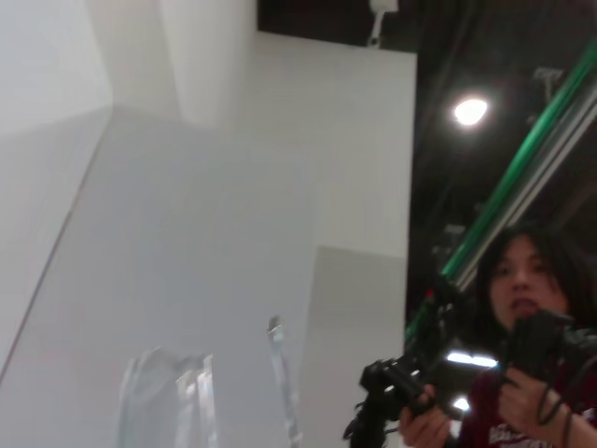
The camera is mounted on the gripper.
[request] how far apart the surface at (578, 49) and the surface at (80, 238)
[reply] 4.4 m
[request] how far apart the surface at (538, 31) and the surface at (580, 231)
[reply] 2.3 m
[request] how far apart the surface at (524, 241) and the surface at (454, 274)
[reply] 5.2 m
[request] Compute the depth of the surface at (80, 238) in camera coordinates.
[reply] 0.9 m
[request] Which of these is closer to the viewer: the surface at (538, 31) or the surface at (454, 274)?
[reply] the surface at (538, 31)
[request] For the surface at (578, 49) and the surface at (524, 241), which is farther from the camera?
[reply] the surface at (578, 49)
